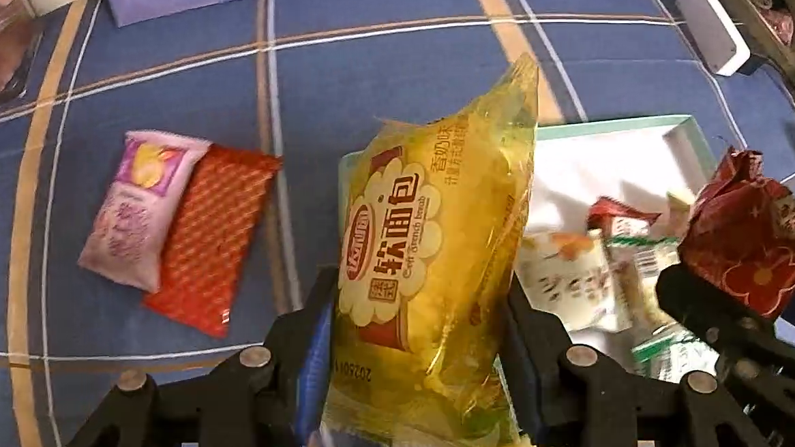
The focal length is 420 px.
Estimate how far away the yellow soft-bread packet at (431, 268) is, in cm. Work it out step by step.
Real size ≈ 4.1 cm
Opposite edges: (340, 265), (511, 271)
Apparent size = √((511 − 340)² + (271 − 265)²) = 171 px
Depth = focal length × real size ÷ apparent size = 420 × 4.1 ÷ 171 = 10.1 cm
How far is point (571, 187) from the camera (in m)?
0.286
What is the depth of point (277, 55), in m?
0.313
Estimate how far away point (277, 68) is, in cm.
30.8
